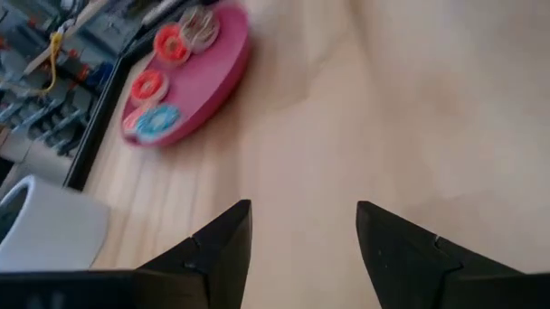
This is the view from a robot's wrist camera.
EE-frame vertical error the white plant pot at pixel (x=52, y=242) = Down by 0.100 m.
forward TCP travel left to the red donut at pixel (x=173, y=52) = 0.301 m.
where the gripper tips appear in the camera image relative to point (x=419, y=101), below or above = Below.
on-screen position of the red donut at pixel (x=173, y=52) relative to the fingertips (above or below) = Above.
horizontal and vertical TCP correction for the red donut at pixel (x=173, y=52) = Left by 0.146 m, then up by 0.064 m.
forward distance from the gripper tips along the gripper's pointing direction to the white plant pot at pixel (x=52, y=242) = 0.125 m.
